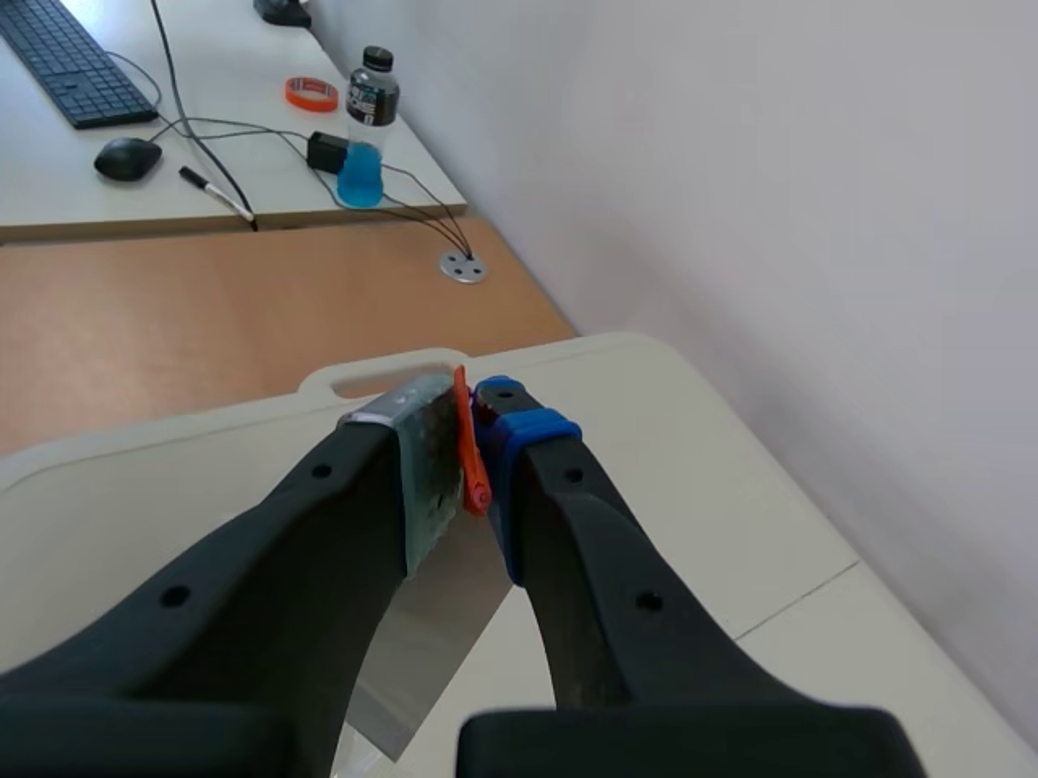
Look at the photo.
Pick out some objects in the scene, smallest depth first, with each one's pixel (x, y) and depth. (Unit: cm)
1. white cutting board: [85, 521]; 33.3 cm
2. black computer mouse: [128, 159]; 83.9 cm
3. clear plastic bottle: [372, 102]; 86.7 cm
4. black keyboard: [85, 85]; 93.3 cm
5. black power adapter: [326, 153]; 97.6 cm

